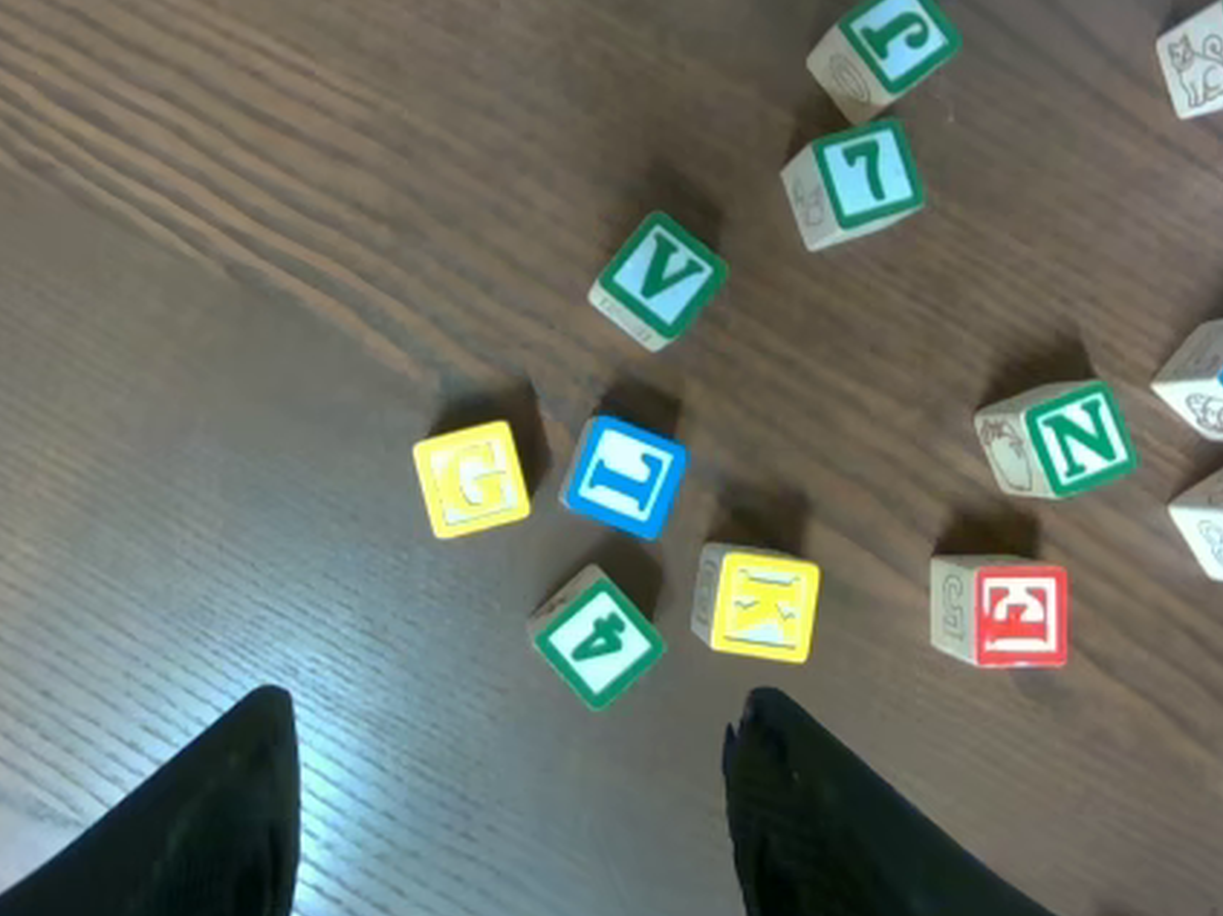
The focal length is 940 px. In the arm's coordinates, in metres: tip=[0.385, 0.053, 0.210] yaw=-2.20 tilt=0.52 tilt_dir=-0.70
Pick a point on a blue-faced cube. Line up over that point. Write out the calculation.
Blue-faced cube: at (625, 472)
Where the gripper would land: (475, 555)
Error right in the image ~ 0.045 m
Error up in the image ~ 0.028 m
Image right, in the arm's axes = (cos(yaw), sin(yaw)) = (cos(-2.20), sin(-2.20)) = (-0.589, -0.808)
Image up, in the arm's axes = (-sin(yaw), cos(yaw)) = (0.808, -0.589)
Move = error right * image right + error up * image up = 0.045 * (-0.589, -0.808) + 0.028 * (0.808, -0.589) = (-0.004, -0.053) m
Goal = tip + move = (0.385, 0.053) + (-0.004, -0.053) = (0.381, 0.000) m
Length of the move = sqrt((-0.004)**2 + (-0.053)**2) = 0.053 m
Already lined up (within 0.02 m)? 0.053 >= 0.02, so no
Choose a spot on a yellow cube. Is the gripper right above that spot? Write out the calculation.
Yellow cube: at (472, 478)
Where the gripper would land: (475, 555)
Error right in the image ~ -0.002 m
Error up in the image ~ 0.026 m
Image right, in the arm's axes = (cos(yaw), sin(yaw)) = (cos(-2.20), sin(-2.20)) = (-0.589, -0.808)
Image up, in the arm's axes = (-sin(yaw), cos(yaw)) = (0.808, -0.589)
Move = error right * image right + error up * image up = -0.002 * (-0.589, -0.808) + 0.026 * (0.808, -0.589) = (0.022, -0.014) m
Goal = tip + move = (0.385, 0.053) + (0.022, -0.014) = (0.407, 0.039) m
Length of the move = sqrt(0.022**2 + (-0.014)**2) = 0.026 m
Lined up (within 0.02 m)? 0.026 >= 0.02, so no
